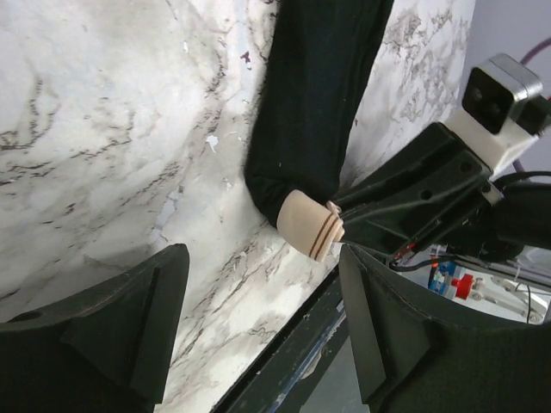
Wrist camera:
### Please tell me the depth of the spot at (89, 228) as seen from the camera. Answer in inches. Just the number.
5.0

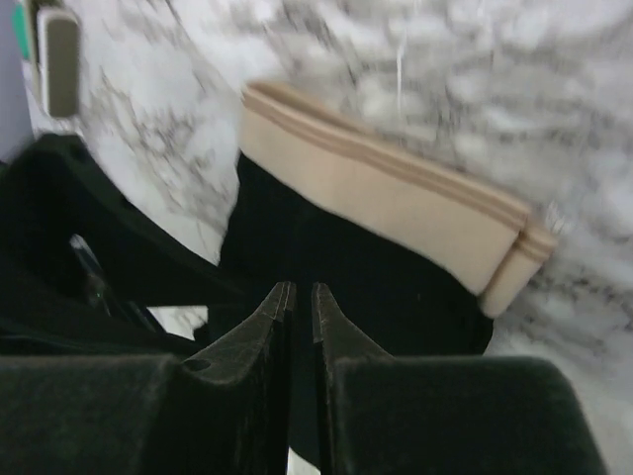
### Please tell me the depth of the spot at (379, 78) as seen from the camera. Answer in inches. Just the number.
6.3

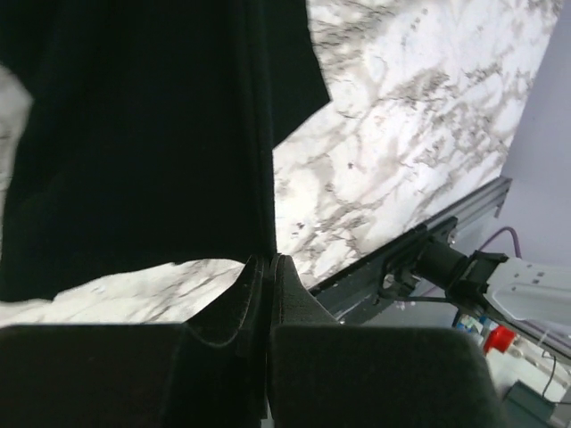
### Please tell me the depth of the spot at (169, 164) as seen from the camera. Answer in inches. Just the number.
8.4

